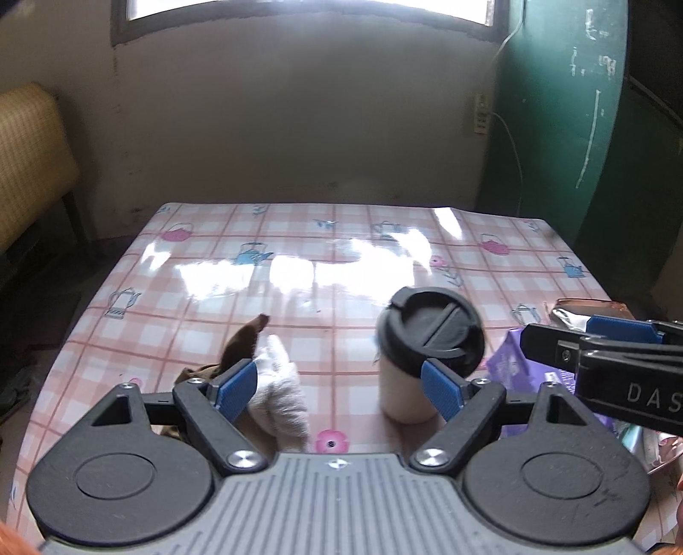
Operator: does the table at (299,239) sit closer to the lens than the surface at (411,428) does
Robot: no
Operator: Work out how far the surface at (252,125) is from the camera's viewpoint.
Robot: 93.1 centimetres
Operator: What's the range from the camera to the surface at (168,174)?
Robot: 97.8 centimetres
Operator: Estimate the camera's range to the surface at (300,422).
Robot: 25.2 centimetres
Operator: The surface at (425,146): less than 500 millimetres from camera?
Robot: no
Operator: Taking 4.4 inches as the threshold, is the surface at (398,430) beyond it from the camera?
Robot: yes
